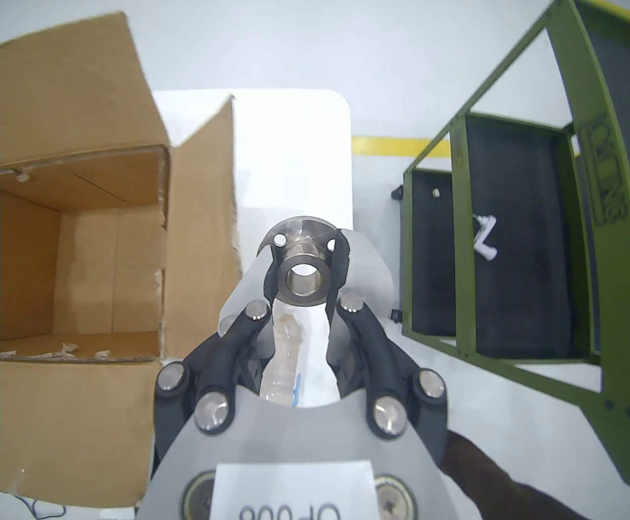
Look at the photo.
Depth of the surface at x=535, y=58 from the viewer?
[1] 16.5 inches
[2] 49.2 inches
[3] 28.5 inches
2
Looking at this photo, is the surface at x=205, y=84 or the surface at x=443, y=310 farther from where the picture was taken?
[1] the surface at x=443, y=310
[2] the surface at x=205, y=84
2
What's the range from the camera to the surface at x=360, y=451?
[1] 10.5 inches
[2] 6.1 inches
[3] 2.0 inches
[4] 3.5 inches
3
What's the range from the camera to the surface at x=203, y=471?
[1] 4.6 inches
[2] 1.2 inches
[3] 1.9 inches
[4] 3.0 inches
3
How far does the surface at x=443, y=310 sit from the surface at x=109, y=14?
[1] 41.6 inches
[2] 26.4 inches
[3] 65.6 inches
[4] 16.7 inches
1
The surface at x=249, y=38 from the surface at x=360, y=451, distance?
[1] 65.4 inches
[2] 23.2 inches
[3] 39.0 inches
[4] 109.6 inches
1
Along the viewing direction, how far away is the surface at x=249, y=38?
[1] 24.8 inches
[2] 47.3 inches
2
